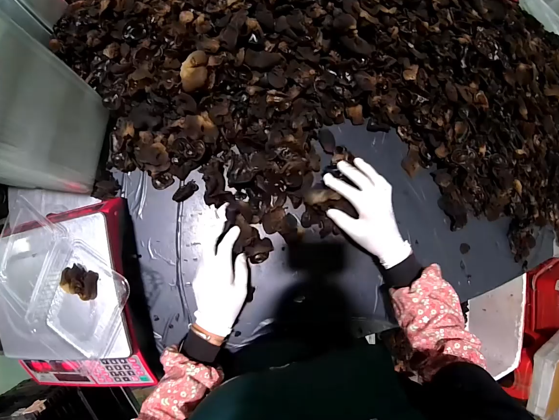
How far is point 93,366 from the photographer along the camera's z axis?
0.384 metres

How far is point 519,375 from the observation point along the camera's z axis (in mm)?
900

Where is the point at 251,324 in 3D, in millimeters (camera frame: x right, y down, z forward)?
(-46, 194, 477)

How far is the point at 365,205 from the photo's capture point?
44.0cm

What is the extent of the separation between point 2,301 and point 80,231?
0.217 meters

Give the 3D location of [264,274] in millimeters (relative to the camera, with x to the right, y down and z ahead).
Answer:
(-24, 107, 489)

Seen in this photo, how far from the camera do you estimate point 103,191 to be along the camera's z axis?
1.486 ft

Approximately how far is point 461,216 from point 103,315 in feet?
2.151

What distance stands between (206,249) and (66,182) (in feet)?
0.845

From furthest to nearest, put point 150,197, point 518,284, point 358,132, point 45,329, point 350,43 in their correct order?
point 518,284, point 358,132, point 150,197, point 350,43, point 45,329

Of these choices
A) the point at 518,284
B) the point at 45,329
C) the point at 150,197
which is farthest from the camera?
the point at 518,284

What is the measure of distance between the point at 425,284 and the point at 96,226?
0.479m

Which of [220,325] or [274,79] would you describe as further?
[274,79]

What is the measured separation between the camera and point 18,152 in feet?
0.859

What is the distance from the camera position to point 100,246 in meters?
0.365

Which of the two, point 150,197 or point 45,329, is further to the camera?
point 150,197

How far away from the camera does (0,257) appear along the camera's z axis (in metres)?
0.328

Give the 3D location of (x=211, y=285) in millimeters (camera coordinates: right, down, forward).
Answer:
(-94, 105, 400)

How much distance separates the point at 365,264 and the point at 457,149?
28.4cm

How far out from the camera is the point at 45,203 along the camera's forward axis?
1.498 ft

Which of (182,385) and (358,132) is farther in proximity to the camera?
(358,132)

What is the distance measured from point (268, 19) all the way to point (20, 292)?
0.583 metres

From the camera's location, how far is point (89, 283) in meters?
0.342
